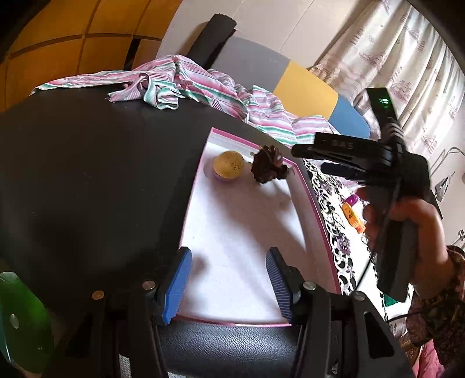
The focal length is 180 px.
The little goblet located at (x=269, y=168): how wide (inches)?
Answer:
2.2 in.
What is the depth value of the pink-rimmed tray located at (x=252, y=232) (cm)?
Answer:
21.5 cm.
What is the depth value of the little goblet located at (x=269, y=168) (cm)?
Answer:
26.5 cm.
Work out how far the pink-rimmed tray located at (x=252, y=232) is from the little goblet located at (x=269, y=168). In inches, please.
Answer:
4.2 in.
